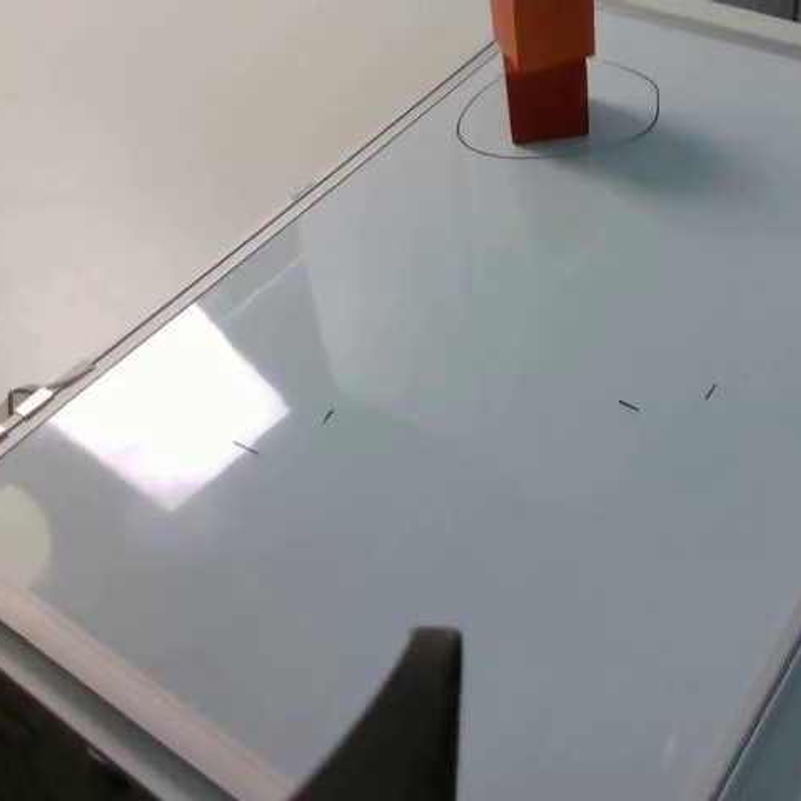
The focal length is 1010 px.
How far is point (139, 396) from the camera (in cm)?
52.9
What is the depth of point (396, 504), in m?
0.469
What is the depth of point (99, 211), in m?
0.649
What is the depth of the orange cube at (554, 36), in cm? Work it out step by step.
Real size ≈ 6.0 cm
Edge pixels: (494, 36), (593, 36)
Size in pixels = 593 - 494 = 99 px
Distance from the camera = focal length · real size / size in pixels = 1010 · 6.0 / 99 = 61.2 cm
